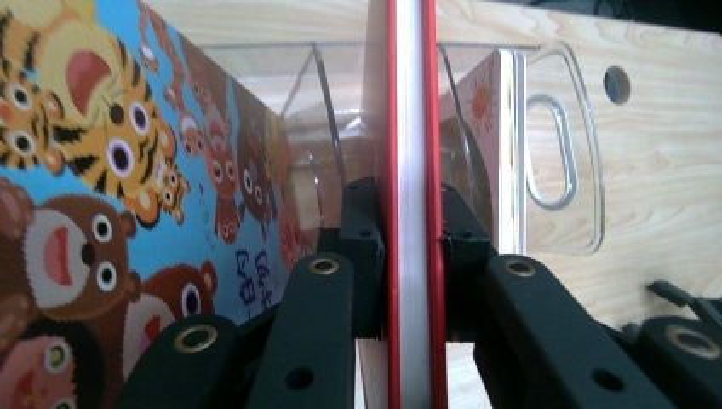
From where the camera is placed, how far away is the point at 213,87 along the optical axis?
153 millimetres

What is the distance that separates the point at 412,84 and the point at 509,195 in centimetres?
15.6

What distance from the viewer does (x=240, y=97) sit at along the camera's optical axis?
191 millimetres

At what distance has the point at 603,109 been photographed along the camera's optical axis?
1.482 feet

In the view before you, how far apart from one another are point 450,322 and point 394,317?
0.049ft

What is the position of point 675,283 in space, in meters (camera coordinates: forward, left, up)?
(0.480, -0.411, -0.104)

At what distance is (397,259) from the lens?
0.079 meters

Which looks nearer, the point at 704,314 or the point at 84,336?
the point at 84,336

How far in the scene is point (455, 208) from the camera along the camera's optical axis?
0.092 metres

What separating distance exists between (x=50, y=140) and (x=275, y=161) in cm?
17.8

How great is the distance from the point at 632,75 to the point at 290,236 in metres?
0.495

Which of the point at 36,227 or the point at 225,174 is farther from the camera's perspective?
the point at 225,174

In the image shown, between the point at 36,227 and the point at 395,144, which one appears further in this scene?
the point at 395,144

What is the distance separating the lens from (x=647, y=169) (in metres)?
0.474

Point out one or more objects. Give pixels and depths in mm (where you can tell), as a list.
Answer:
- clear acrylic holder (562, 154)
- red book (411, 103): 87 mm

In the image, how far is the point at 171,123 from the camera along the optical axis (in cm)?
11.3

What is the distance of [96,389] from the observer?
0.069m

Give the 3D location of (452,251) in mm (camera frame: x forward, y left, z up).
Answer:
(79, -19, -10)
